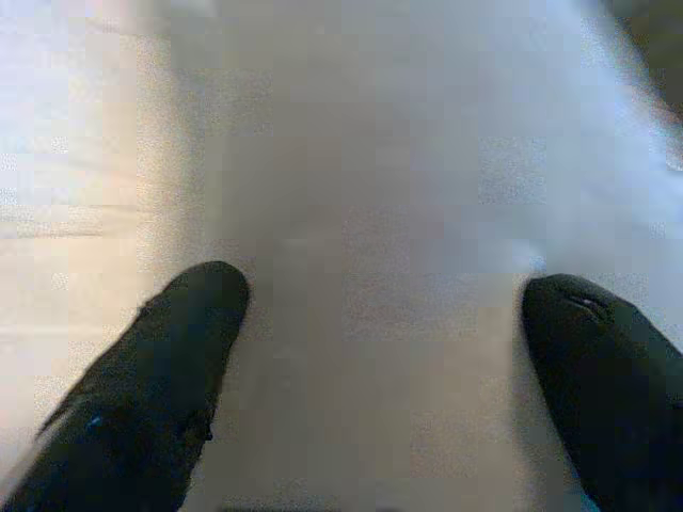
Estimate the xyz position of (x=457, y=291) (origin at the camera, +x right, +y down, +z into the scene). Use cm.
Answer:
(2.5, 0.8, 9.9)

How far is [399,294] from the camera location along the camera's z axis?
0.328 feet

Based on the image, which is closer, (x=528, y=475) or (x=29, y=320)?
(x=528, y=475)

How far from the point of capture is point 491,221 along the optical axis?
0.11m

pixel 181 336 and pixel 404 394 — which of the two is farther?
pixel 404 394

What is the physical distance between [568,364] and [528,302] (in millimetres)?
16

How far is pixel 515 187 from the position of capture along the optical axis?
0.364 ft

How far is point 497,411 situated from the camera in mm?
92

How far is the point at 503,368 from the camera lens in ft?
0.30

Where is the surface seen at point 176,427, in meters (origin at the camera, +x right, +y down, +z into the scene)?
(-0.025, 0.025, 0.064)

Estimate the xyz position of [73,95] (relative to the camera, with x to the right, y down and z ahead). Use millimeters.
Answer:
(-116, -69, 181)

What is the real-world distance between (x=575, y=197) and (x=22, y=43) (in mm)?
219

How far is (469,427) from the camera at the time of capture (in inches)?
3.68

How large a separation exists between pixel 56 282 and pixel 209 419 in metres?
0.10

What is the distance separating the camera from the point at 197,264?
10.7cm

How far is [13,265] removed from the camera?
140 mm

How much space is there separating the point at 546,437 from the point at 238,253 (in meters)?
0.08

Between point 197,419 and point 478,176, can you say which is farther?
point 478,176

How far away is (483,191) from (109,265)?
0.426ft

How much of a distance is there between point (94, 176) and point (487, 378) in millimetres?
161

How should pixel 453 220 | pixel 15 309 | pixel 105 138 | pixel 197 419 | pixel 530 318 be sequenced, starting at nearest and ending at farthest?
pixel 197 419 → pixel 530 318 → pixel 453 220 → pixel 15 309 → pixel 105 138

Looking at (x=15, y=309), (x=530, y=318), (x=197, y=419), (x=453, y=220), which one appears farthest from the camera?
(x=15, y=309)

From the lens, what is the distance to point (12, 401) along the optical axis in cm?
12.2
